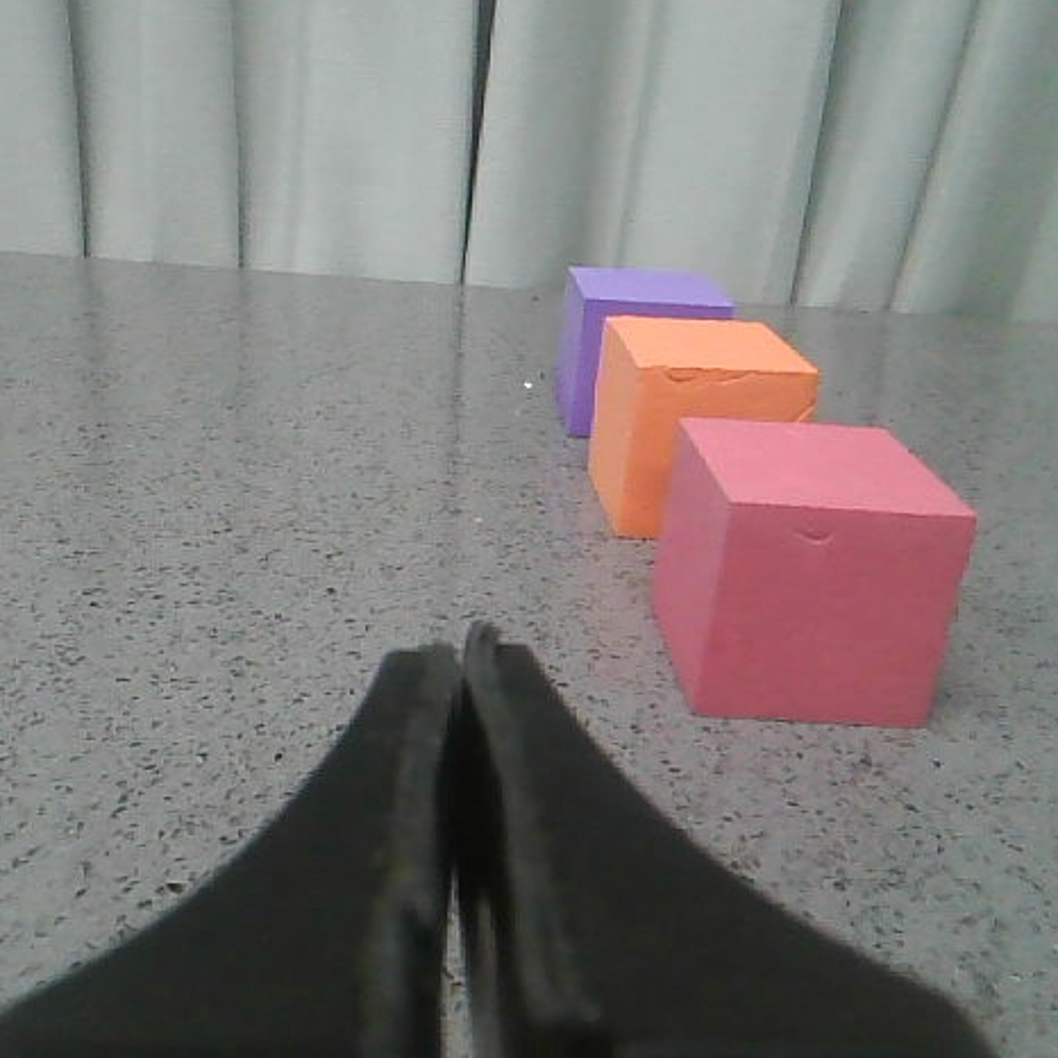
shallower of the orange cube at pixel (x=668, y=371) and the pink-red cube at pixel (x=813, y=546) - the pink-red cube
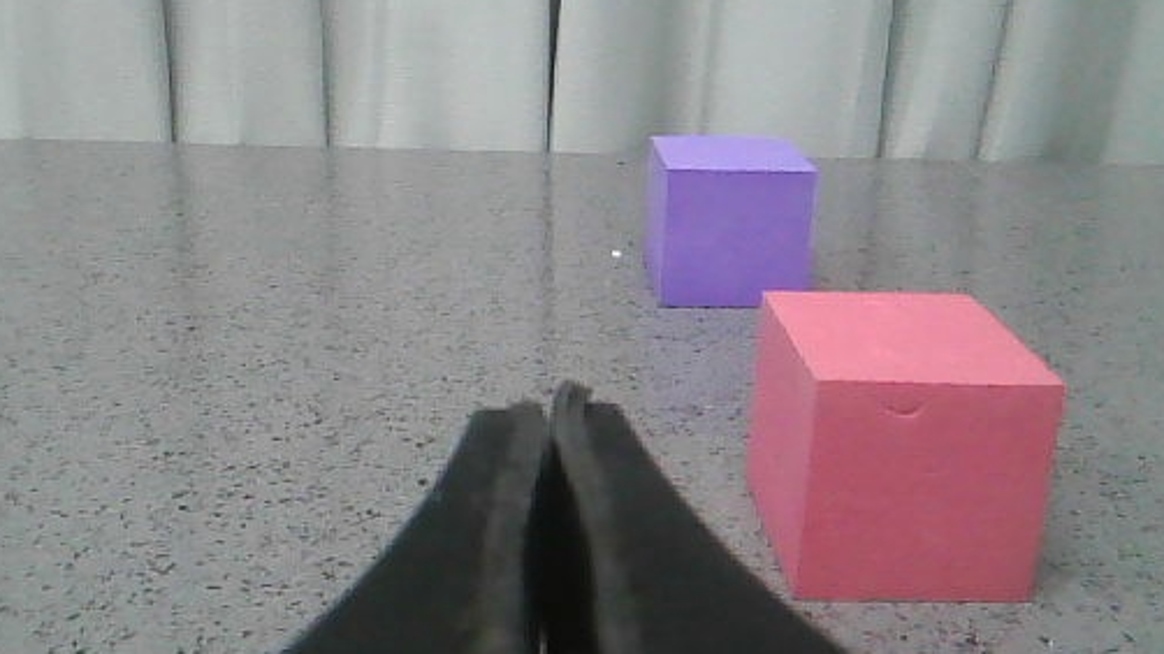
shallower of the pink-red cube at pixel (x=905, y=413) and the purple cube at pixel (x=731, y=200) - the pink-red cube
